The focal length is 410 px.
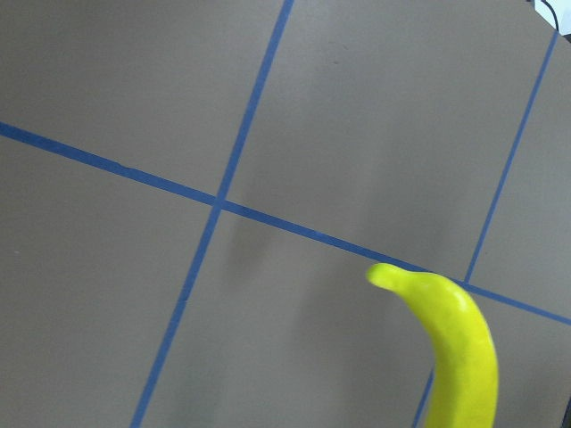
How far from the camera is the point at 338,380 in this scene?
523mm

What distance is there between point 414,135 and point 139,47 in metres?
0.331

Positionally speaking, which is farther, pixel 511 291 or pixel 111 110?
pixel 511 291

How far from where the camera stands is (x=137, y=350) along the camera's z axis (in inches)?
15.95

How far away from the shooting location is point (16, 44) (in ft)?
1.069

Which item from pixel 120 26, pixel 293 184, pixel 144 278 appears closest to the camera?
pixel 120 26

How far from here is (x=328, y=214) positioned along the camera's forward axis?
480 millimetres

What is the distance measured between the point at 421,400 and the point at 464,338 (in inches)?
16.33

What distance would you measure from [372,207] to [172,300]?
0.256 m

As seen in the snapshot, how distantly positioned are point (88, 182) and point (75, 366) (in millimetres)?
171

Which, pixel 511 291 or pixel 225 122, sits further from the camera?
pixel 511 291

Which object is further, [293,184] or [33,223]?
[293,184]

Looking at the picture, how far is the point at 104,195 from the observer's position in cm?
37.1

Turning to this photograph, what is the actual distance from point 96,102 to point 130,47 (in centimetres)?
5.6

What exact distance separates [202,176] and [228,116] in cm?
6.5

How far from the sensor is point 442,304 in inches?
10.06

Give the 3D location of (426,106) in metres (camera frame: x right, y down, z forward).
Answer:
(0.176, -0.137, 0.519)

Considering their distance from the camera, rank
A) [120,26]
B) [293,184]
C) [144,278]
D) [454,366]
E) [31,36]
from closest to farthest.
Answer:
1. [454,366]
2. [31,36]
3. [120,26]
4. [144,278]
5. [293,184]

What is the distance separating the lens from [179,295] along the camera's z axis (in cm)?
41.5

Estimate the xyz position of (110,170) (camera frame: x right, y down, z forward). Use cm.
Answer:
(-15.7, -4.0, 37.0)

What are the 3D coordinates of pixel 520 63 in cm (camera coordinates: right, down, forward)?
(33.1, -21.5, 58.2)

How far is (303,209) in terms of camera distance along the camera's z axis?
46.4 cm

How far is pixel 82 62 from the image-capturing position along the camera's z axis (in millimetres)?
348
